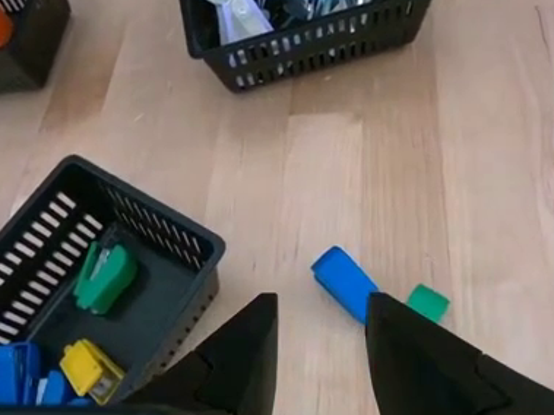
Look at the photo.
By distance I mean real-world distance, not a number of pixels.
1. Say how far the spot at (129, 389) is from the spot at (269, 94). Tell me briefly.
Looks like 20.9 cm.
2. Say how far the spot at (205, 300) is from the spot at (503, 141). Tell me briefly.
Looks like 19.6 cm.
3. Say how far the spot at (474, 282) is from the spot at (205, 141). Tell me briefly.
Looks like 18.8 cm.
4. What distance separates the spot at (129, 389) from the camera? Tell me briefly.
Close to 20.4 cm.
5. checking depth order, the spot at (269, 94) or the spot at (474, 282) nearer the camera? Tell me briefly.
That would be the spot at (474, 282).
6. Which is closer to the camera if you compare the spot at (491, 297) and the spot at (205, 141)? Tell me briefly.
The spot at (491, 297), it seems.
